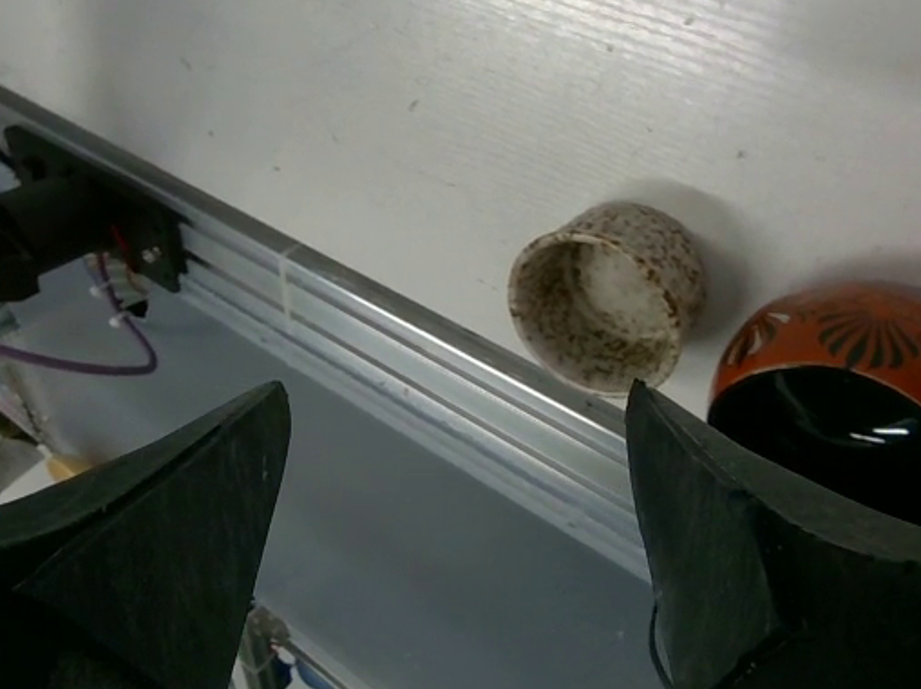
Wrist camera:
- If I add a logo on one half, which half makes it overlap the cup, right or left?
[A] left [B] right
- B
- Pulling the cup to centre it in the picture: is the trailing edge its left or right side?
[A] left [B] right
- B
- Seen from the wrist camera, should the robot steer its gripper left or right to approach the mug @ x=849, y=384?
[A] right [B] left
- A
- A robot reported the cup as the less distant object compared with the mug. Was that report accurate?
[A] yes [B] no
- B
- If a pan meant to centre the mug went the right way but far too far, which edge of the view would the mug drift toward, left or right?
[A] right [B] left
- B
